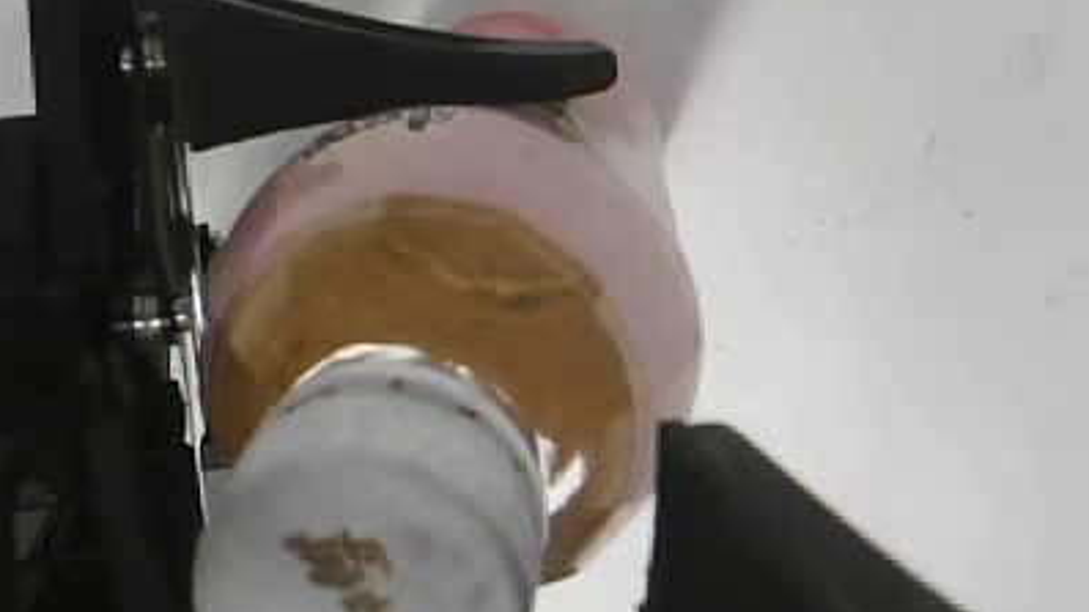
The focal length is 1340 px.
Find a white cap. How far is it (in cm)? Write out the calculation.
Location: (371, 555)
Endpoints: (213, 515), (532, 594)
Size in pixels = √((532 − 213)² + (594 − 515)²) = 329 px
Physical size ≈ 2.7 cm
Distance = focal length × physical size / size in pixels = 1340 × 2.7 / 329 = 11.0 cm
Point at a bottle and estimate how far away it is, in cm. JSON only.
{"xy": [456, 336], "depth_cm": 13.8}
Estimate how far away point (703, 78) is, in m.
0.313
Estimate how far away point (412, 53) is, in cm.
19.8
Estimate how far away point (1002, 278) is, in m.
0.310
